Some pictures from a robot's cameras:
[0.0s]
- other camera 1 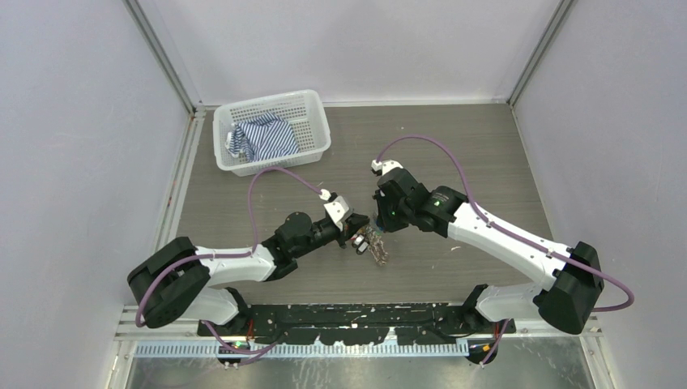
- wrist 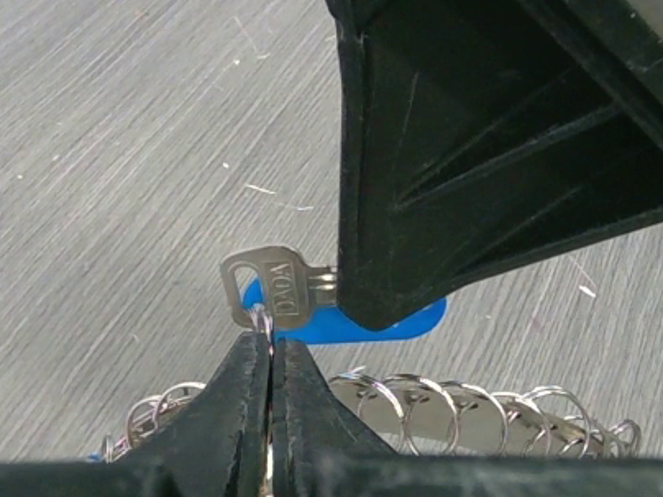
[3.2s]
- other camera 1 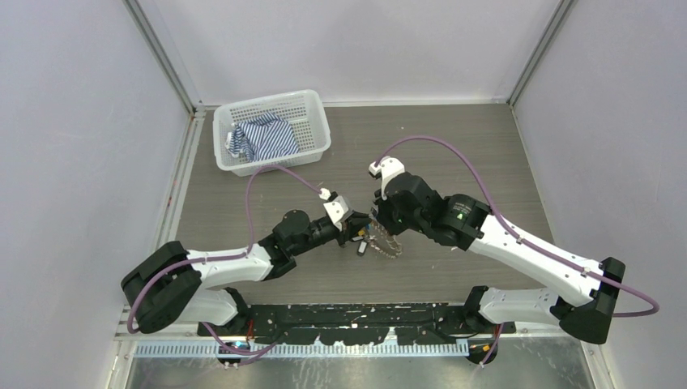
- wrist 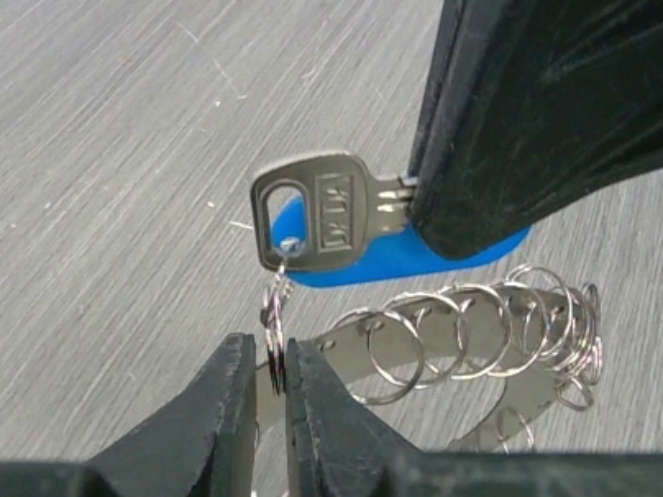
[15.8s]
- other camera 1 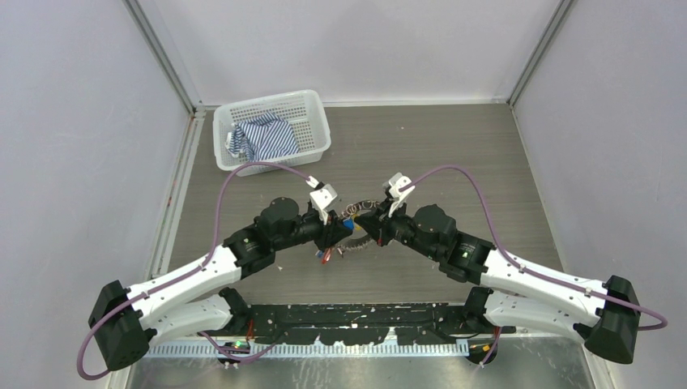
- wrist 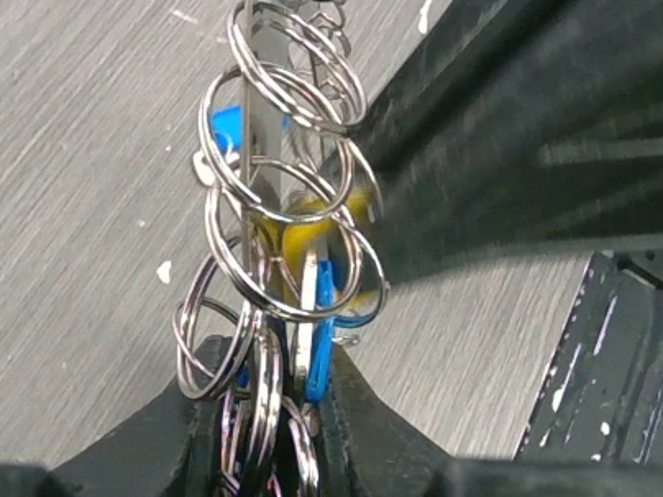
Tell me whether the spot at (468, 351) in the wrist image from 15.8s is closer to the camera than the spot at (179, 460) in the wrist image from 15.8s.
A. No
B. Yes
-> A.
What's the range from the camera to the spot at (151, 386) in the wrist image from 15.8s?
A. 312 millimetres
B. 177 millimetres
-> A.
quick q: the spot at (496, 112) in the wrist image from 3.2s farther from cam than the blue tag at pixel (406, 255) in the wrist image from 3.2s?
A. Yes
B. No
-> B.
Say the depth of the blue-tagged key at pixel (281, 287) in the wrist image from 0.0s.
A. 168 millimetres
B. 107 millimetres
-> A.
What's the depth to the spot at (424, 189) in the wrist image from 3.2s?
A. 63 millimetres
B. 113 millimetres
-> B.
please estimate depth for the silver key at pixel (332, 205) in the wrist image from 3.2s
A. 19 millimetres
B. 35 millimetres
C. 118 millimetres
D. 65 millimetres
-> C.
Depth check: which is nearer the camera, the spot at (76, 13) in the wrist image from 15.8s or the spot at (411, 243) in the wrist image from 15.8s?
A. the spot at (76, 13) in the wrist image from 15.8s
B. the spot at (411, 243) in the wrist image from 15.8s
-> B.
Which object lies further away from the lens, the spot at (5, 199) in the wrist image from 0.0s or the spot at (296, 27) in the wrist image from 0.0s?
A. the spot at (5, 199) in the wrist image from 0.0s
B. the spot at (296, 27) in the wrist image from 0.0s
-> B.
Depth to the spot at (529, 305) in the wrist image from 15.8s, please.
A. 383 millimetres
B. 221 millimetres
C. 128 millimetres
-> A.
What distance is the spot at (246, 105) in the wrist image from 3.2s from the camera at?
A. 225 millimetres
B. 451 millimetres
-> B.
